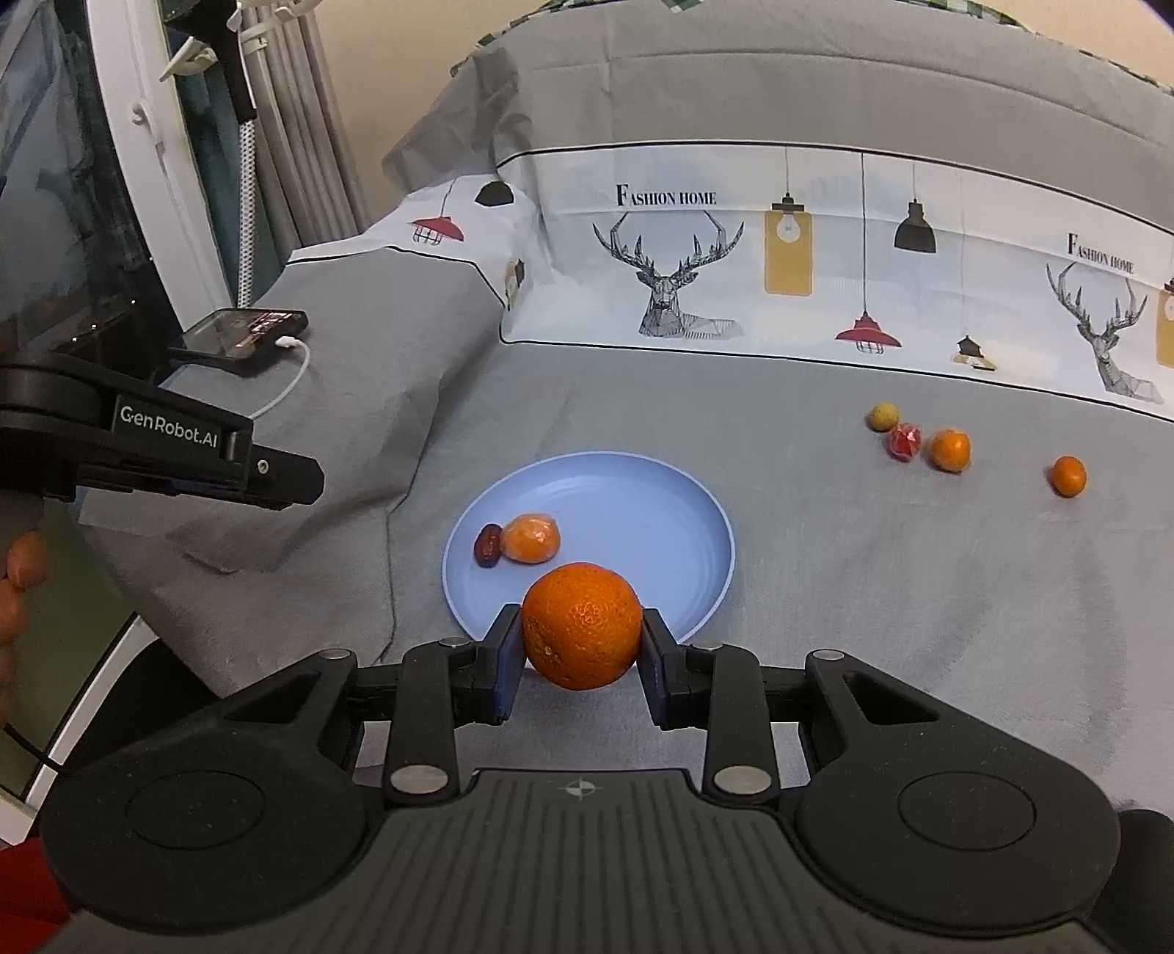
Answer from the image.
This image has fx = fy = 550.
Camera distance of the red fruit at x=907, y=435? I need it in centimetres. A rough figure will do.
That's 41cm.

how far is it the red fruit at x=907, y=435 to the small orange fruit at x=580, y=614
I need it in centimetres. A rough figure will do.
Approximately 40cm.

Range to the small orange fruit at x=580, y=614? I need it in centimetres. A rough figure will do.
The depth is 12cm.

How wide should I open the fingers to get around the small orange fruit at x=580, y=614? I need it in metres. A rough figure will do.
Probably around 0.03m.

